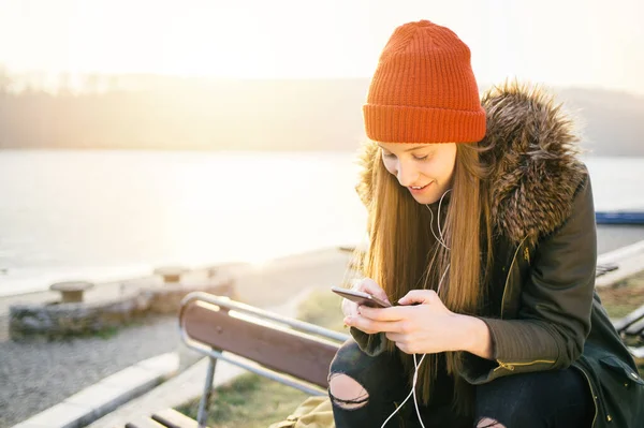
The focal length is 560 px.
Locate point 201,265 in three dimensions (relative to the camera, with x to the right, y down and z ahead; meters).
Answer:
(-3.29, 1.40, 15.16)

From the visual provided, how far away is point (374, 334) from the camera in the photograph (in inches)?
77.0

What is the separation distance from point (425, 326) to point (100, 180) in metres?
67.4

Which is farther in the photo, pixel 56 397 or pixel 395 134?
pixel 56 397

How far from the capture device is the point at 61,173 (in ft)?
237

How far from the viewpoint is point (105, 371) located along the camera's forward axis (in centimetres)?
635

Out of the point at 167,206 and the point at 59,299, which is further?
the point at 167,206

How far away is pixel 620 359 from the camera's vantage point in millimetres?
1783

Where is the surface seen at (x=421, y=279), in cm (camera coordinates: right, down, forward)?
(38, 25, 215)

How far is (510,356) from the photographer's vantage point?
159 centimetres

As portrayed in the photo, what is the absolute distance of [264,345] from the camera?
8.77ft

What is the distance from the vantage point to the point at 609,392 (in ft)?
5.26

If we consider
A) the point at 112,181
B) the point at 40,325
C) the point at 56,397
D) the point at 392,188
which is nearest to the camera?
the point at 392,188

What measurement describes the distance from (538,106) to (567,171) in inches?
10.5

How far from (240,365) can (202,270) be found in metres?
9.34

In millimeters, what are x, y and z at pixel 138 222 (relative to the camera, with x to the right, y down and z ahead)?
(-10202, 479, 31047)

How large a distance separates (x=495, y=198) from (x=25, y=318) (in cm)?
820

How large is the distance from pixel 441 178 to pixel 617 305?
520cm

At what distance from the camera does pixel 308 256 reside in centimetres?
1448

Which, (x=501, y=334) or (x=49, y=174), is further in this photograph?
(x=49, y=174)

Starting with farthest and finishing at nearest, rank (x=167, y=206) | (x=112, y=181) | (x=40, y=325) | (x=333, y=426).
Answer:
(x=112, y=181) > (x=167, y=206) > (x=40, y=325) > (x=333, y=426)

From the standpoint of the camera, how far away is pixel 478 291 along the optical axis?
1.87 metres

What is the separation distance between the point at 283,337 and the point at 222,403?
1.93 m
